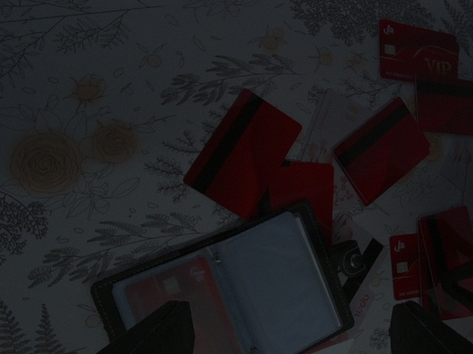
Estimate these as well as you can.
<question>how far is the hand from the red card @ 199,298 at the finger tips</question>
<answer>Roughly 156 mm.</answer>
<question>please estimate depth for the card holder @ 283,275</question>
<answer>Approximately 251 mm.</answer>
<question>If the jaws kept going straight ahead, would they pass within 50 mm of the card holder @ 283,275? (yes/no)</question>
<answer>no</answer>
